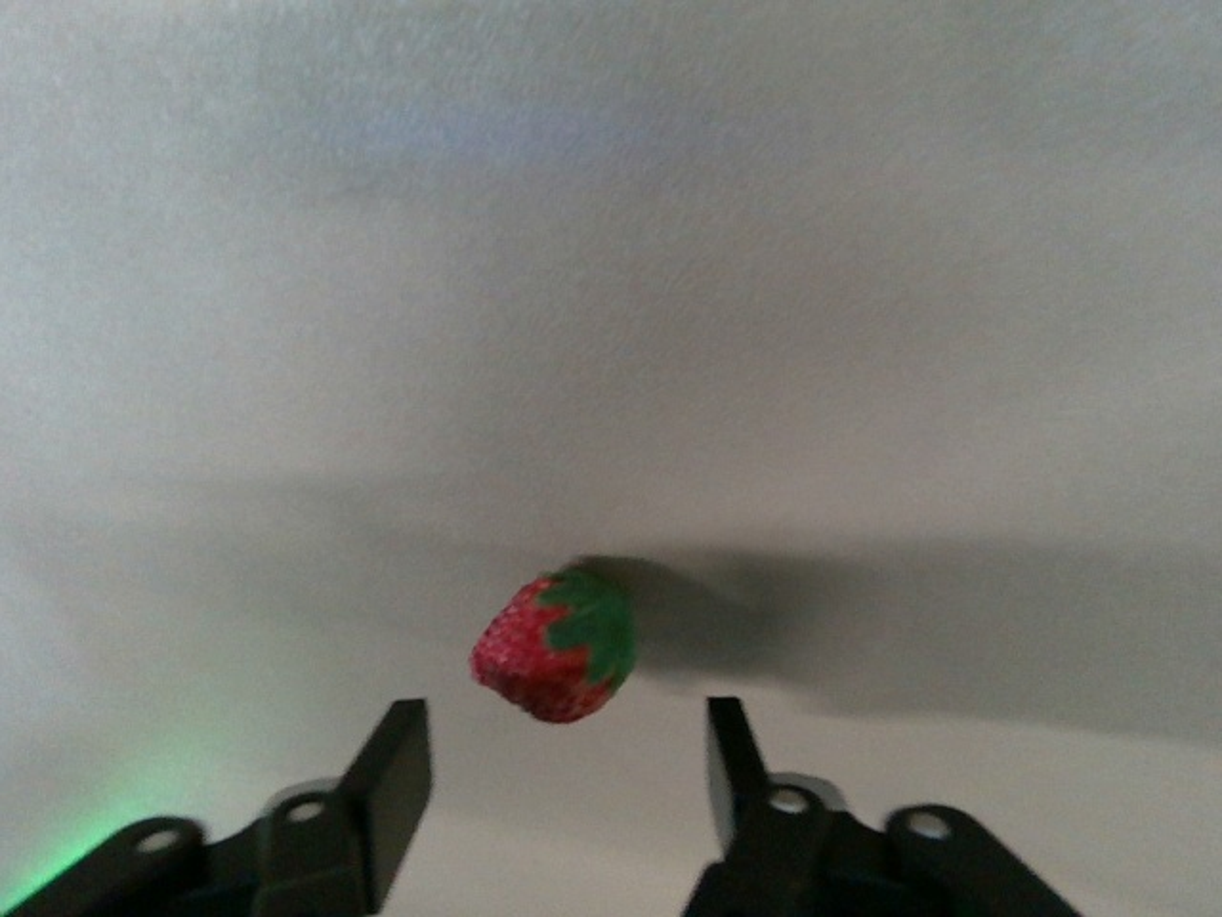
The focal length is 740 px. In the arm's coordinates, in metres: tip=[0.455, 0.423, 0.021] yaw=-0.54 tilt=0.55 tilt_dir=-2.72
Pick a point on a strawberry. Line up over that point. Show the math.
Strawberry: pixel (558, 650)
Spot straight below the gripper: (605, 648)
Offset right in the picture ≈ -0.001 m
Offset up in the picture ≈ 0.024 m
Picture right, in the arm's axes = (cos(yaw), sin(yaw)) = (cos(-0.54), sin(-0.54)) = (0.858, -0.514)
Picture up, in the arm's axes = (-sin(yaw), cos(yaw)) = (0.514, 0.858)
Move = offset right · picture right + offset up · picture up = -0.001 · (0.858, -0.514) + 0.024 · (0.514, 0.858) = (0.011, 0.021) m
Goal = tip + move = (0.455, 0.423) + (0.011, 0.021) = (0.466, 0.444) m
Distance to move = √(0.011² + 0.021²) = 0.024 m
Lined up before the move (within 0.02 m)? 0.024 ≥ 0.02, so no
